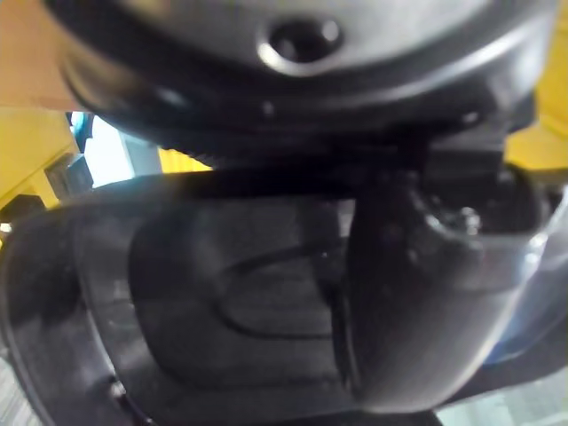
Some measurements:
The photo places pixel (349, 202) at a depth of 9 cm.
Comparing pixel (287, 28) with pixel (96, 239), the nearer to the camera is pixel (287, 28).
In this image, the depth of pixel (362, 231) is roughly 6 cm.
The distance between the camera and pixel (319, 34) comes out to 4 cm.
